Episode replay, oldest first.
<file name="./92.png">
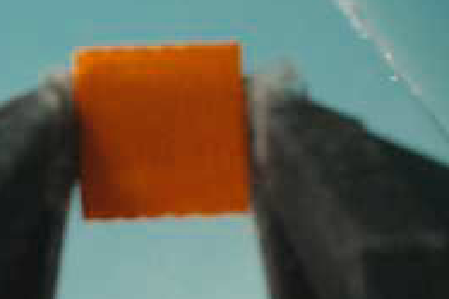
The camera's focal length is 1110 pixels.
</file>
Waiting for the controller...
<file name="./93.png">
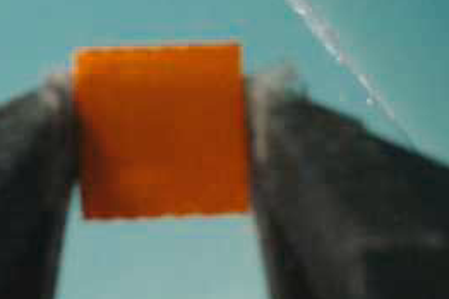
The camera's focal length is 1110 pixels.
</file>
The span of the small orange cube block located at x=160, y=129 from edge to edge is 2.3 centimetres.
